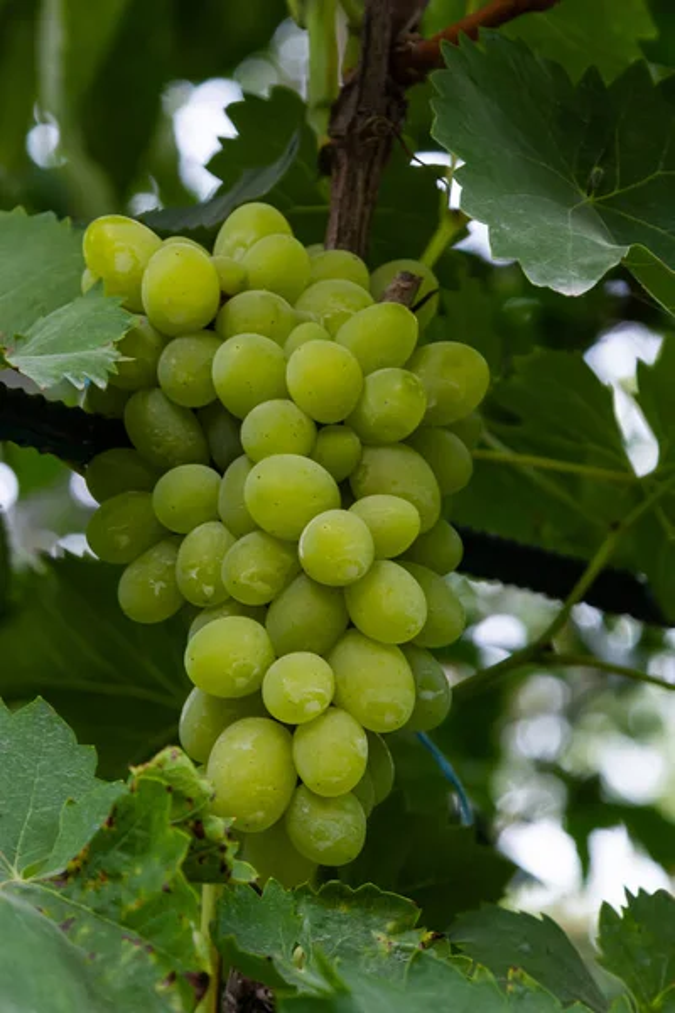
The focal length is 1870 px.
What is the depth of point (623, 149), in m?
0.590
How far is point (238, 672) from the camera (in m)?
0.474
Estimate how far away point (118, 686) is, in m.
0.668
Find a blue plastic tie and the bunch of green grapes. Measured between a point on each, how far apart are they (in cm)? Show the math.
Blue plastic tie: at (451, 779), depth ≈ 62.9 cm
Bunch of green grapes: at (286, 512), depth ≈ 48.5 cm
Difference in the image plane ≈ 10.4 cm
Depth difference = 62.9 − 48.5 = 14.4 cm
Distance = √(difference in the image plane² + depth difference²) = √(10.4² + 14.4²) = 17.8 cm
